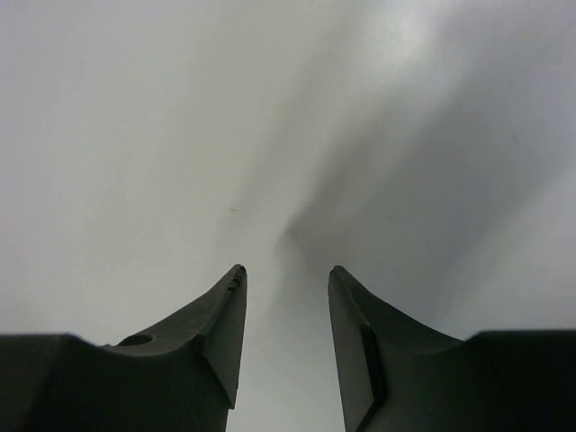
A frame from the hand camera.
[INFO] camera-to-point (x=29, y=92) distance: 222 millimeters
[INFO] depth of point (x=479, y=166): 140 millimeters
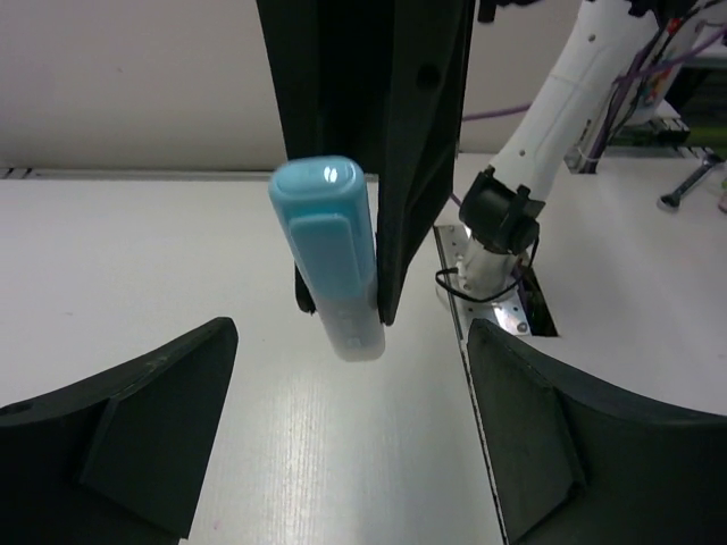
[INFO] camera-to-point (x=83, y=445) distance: 71 millimeters
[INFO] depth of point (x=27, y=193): 683 millimeters
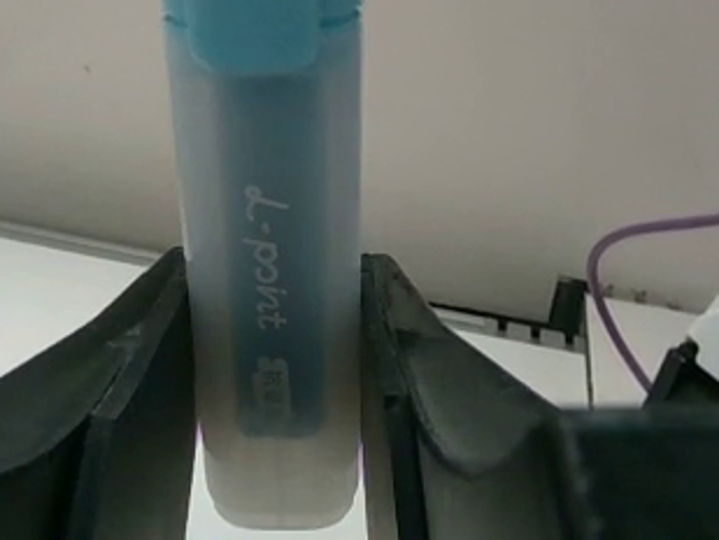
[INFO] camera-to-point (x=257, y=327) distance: 120 millimeters
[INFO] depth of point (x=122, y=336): 105 millimeters
